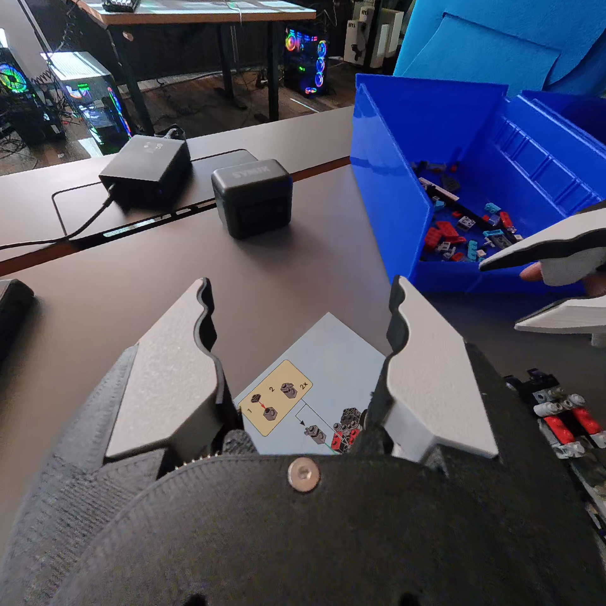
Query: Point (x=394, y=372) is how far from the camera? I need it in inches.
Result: Around 3.0 in.
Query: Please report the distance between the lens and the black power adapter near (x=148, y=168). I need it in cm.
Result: Roughly 29.9 cm from the viewpoint.
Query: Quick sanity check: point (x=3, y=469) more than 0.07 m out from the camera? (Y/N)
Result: Y
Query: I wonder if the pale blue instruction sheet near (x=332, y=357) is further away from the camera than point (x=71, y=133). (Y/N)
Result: N
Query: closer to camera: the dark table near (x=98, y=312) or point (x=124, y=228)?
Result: The dark table near (x=98, y=312) sits closer.
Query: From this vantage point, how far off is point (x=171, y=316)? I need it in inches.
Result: Somewhere near 3.9 in.
